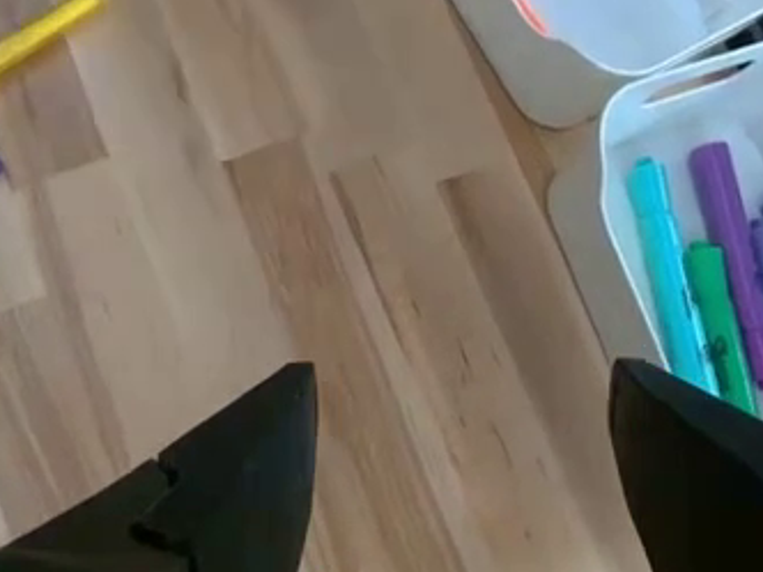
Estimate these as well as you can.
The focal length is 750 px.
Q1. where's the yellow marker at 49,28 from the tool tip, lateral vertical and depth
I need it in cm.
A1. left: 16.7 cm; up: 3.8 cm; forward: 24.9 cm

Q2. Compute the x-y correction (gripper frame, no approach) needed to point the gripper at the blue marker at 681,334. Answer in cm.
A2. right: 11.7 cm; down: 9.4 cm

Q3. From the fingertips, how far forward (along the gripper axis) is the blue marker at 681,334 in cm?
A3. 21.2 cm

